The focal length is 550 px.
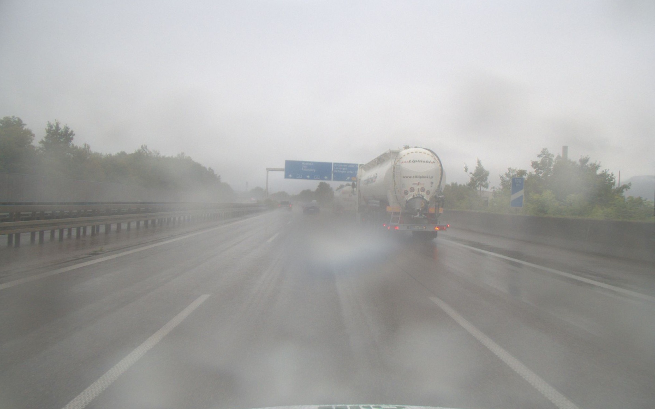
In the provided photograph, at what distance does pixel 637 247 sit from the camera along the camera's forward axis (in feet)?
55.6

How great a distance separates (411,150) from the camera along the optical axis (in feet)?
69.5

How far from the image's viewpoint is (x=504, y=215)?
94.5ft

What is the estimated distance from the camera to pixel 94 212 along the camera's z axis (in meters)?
20.9

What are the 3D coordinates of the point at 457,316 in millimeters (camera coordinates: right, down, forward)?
(1728, 1512, 7609)

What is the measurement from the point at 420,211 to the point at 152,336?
16064 millimetres

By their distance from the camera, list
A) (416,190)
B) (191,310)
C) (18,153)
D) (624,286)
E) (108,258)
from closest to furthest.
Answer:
(191,310) → (624,286) → (18,153) → (108,258) → (416,190)

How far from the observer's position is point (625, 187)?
37.0m

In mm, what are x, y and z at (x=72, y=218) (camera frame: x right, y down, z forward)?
(-9792, 620, 20745)

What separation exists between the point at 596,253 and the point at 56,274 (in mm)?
16391

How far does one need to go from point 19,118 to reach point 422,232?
14153 millimetres

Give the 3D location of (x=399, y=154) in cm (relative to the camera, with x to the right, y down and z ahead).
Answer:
(257, -172, 2124)

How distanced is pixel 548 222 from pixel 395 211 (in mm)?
10929

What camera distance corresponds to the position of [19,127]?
11.6 meters

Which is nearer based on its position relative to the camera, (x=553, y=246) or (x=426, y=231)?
(x=426, y=231)

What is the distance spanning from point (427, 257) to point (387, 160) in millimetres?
5364

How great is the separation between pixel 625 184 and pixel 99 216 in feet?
107

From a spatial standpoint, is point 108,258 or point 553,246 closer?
point 108,258

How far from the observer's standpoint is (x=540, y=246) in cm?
2820

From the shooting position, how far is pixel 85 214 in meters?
21.8

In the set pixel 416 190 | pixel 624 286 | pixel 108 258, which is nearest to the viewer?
pixel 624 286

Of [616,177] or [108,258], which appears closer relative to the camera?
[108,258]

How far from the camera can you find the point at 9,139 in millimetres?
11512
